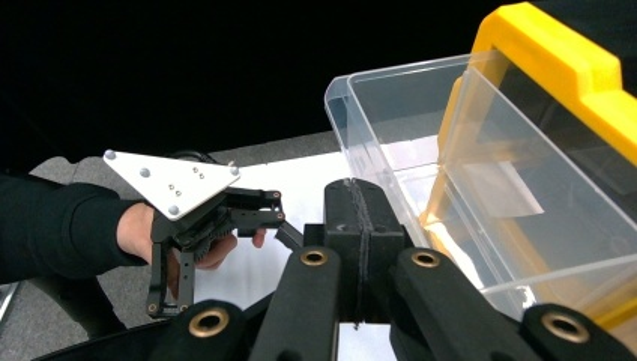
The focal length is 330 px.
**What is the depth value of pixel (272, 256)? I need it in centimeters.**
42.5 cm

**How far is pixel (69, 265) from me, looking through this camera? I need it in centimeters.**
33.1 cm

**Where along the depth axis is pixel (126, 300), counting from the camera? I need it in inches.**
42.3 in

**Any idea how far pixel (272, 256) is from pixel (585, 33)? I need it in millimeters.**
372 mm

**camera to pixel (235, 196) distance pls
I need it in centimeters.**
29.7 cm

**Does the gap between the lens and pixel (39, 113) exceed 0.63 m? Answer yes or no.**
yes

